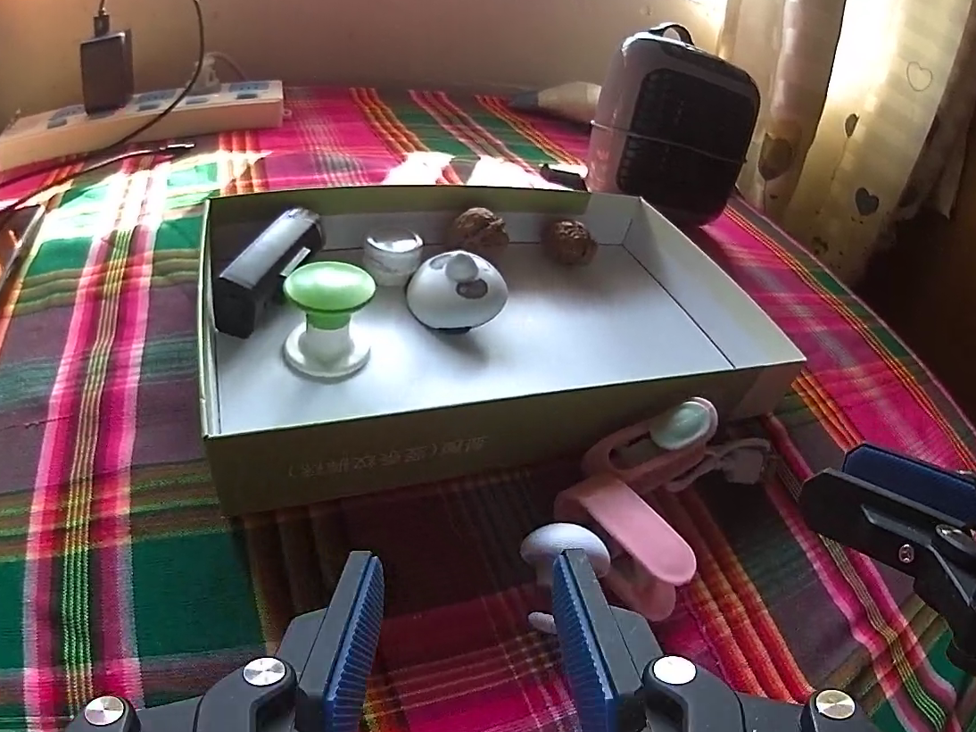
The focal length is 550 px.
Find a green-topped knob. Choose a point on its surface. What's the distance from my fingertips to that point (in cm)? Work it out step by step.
Where the fingertips would meet: at (465, 568), depth ≈ 13.1 cm
Green-topped knob: at (330, 292), depth ≈ 18.0 cm
Forward = object depth - fingertip depth = 18.0 - 13.1 = 4.9 cm
Right of the fingertips ≈ -4.6 cm
Down from the fingertips ≈ -8.0 cm
Total distance = √(forward² + right² + down²) = √(4.9² + (-4.6)² + (-8.0)²) = 10.4 cm
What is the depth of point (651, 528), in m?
0.152
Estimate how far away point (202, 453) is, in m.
0.165
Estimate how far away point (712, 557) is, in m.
0.177
